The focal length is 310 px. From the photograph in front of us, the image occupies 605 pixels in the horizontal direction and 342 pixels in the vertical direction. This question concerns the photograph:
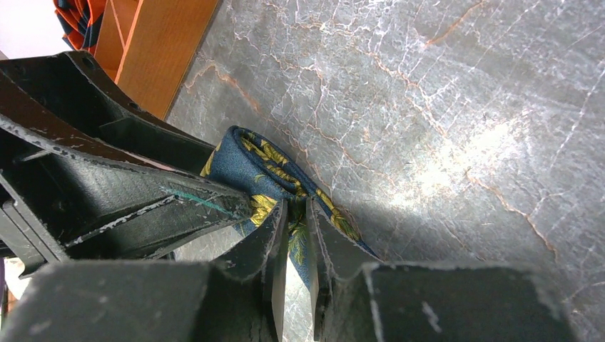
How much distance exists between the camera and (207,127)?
0.239 meters

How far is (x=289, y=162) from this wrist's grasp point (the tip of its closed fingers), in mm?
27

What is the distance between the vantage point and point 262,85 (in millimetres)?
190

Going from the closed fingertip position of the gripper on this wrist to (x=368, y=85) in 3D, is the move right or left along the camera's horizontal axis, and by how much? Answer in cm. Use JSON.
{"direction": "right", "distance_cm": 3.2}

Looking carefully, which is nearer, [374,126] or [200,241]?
[374,126]

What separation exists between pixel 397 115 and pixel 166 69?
0.695 feet

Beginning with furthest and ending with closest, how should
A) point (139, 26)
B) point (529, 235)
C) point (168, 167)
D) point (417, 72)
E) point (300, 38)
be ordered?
point (139, 26) → point (300, 38) → point (168, 167) → point (417, 72) → point (529, 235)

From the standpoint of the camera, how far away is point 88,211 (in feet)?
0.460

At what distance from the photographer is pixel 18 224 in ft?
0.416

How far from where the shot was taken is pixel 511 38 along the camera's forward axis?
0.323ft

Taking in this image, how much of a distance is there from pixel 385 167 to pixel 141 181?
0.352 ft

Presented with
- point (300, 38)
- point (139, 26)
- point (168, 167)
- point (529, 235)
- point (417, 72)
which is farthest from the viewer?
point (139, 26)

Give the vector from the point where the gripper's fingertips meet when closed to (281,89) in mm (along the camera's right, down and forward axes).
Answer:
(-10, -64, 28)

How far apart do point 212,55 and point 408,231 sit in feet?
0.636

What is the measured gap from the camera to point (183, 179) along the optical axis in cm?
14.0

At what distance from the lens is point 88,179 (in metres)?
0.134

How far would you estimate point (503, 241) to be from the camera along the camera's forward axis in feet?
0.326

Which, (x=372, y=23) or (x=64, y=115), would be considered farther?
(x=64, y=115)

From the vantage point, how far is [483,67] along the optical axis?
104 mm

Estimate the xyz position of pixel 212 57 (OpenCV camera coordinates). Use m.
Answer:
(-0.067, -0.088, 0.235)

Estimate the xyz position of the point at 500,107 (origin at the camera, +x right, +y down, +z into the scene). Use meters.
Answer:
(0.065, -0.021, 0.100)

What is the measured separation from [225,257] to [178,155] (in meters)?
0.111

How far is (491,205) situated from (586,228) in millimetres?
24

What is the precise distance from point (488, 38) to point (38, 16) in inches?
22.15

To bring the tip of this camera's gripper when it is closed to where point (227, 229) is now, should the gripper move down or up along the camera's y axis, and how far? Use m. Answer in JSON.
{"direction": "down", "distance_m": 0.024}

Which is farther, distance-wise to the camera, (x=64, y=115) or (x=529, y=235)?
(x=64, y=115)

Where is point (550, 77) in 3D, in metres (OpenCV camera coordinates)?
(0.075, -0.028, 0.091)
